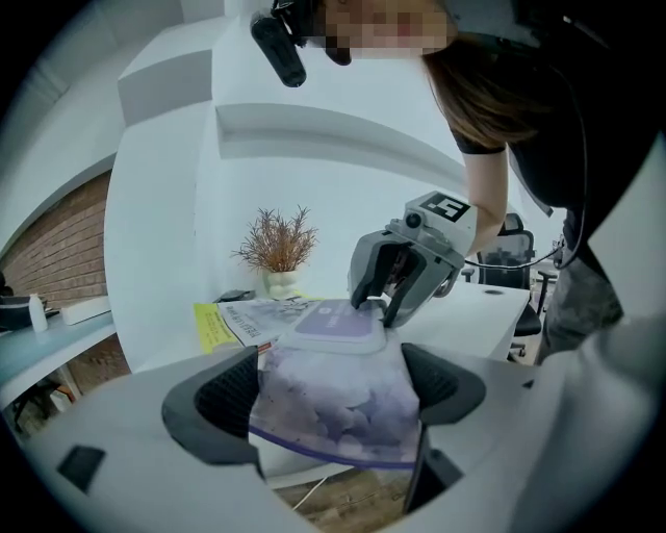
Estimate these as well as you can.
camera to the spot at column 408, row 144 distance pls -> 69.1 centimeters
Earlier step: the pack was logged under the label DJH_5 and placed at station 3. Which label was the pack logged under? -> The pack was logged under the label DJH_5.
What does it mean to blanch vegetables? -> Boil briefly, then chill in ice water
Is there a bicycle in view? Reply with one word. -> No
Of the spot at column 188, row 281 and the pack seen at column 338, row 390, which sits deeper in the scene? -> the spot at column 188, row 281
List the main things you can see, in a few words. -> Grippers, purple pack, potted dried plant, printed papers, table, office chair, person
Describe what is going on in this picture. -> In a white room, a person leans over a table and uses a hand-held gripper on a soft purple and white pack, with another gripper's jaws on either side of it.
